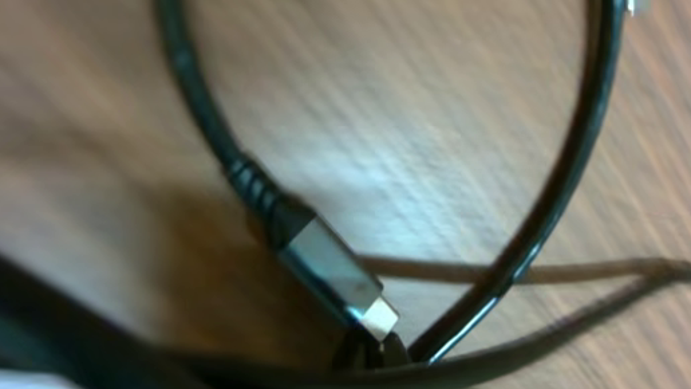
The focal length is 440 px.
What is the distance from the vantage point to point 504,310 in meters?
0.106

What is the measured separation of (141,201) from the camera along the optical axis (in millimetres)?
81

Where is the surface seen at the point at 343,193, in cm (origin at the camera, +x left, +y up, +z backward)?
(0.0, 0.0, -9.1)

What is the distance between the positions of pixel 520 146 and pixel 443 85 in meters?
0.025

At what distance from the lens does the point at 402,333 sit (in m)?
0.099

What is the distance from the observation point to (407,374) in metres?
0.070

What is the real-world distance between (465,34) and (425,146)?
0.026 meters

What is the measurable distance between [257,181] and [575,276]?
0.085 meters

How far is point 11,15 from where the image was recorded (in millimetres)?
72

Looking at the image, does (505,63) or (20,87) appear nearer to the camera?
(20,87)

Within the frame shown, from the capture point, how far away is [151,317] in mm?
85

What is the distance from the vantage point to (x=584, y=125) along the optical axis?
103mm

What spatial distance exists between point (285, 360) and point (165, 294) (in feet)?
0.093

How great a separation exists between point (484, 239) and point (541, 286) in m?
0.023

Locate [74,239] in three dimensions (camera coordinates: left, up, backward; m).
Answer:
(0.047, -0.008, -0.079)

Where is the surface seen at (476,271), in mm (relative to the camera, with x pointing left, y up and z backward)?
(-31, -18, -102)

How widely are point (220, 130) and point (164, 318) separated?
38 mm

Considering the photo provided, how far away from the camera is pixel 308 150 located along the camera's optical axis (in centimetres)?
8.7

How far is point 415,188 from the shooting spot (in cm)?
9.5

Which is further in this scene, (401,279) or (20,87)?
(401,279)
